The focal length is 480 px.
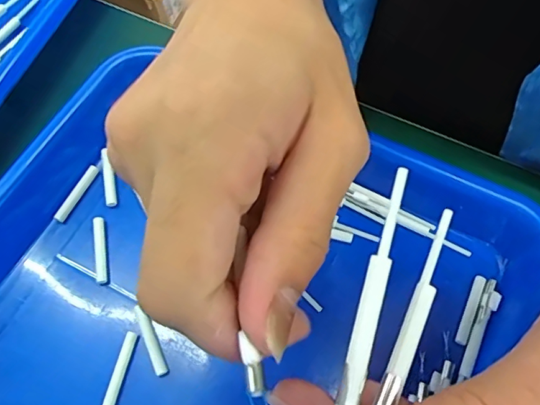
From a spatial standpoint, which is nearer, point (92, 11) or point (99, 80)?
point (99, 80)

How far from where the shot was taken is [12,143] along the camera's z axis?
270 millimetres

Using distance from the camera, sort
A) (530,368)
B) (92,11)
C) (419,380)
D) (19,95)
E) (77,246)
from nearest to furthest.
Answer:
(530,368)
(419,380)
(77,246)
(19,95)
(92,11)

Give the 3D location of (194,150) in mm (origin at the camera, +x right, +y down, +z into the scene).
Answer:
(-18, -12, 114)

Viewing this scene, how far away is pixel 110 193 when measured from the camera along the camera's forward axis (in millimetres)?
249

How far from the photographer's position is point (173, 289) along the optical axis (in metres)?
0.114

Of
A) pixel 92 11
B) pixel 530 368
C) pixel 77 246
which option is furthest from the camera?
pixel 92 11

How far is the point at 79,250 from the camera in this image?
24.1 cm

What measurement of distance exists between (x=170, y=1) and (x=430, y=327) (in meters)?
0.877

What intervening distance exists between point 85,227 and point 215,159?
15.5cm

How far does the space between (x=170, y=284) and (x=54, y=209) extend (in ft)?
0.518

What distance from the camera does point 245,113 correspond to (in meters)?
0.119

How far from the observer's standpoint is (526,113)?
0.721 ft

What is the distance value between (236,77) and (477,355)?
0.170 metres

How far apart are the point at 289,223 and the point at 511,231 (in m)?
0.148

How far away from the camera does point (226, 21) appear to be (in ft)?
0.488

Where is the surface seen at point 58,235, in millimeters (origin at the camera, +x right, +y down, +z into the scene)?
(-106, 17, 243)

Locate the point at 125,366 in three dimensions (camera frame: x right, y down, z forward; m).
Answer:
(-0.064, 0.073, 0.214)

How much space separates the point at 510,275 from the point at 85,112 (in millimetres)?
225

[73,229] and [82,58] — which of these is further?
[82,58]

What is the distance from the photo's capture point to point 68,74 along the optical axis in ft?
0.975

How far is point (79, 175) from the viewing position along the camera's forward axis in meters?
0.253
